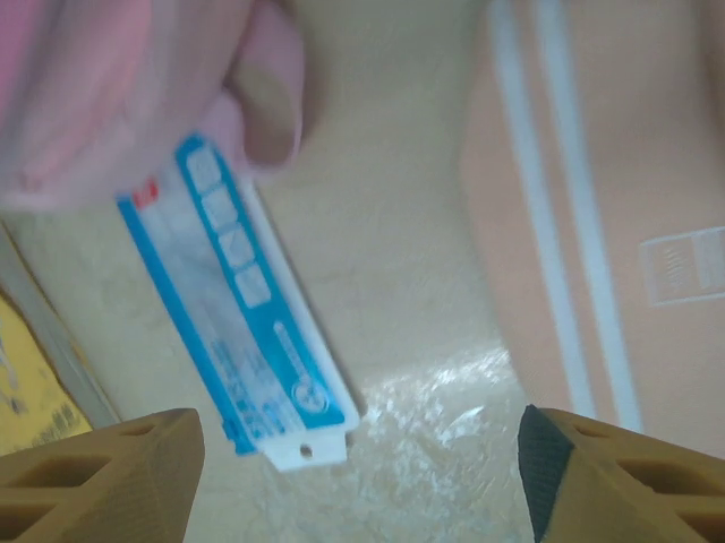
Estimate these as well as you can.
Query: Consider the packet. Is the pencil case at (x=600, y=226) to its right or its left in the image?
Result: right
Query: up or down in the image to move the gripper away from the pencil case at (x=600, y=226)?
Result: down
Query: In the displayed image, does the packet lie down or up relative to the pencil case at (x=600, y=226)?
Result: down
